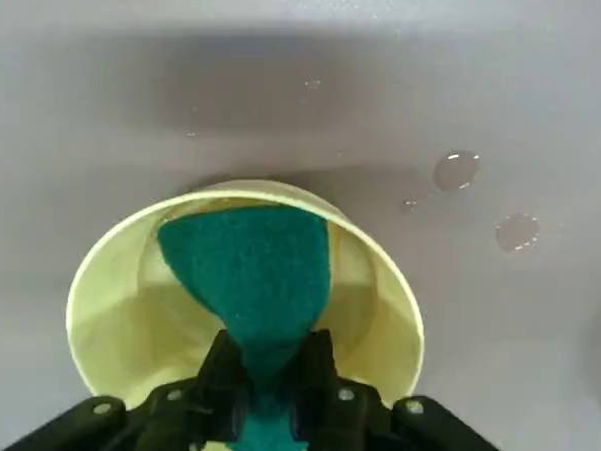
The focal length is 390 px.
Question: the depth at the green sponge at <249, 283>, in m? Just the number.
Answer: 0.13

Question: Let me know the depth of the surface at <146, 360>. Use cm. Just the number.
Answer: 16

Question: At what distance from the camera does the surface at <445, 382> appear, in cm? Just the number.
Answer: 20

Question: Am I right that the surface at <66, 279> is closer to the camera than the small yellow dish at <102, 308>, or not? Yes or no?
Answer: No

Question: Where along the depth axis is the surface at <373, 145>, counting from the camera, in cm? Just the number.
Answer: 15

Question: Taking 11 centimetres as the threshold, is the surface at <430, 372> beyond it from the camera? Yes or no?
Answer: Yes

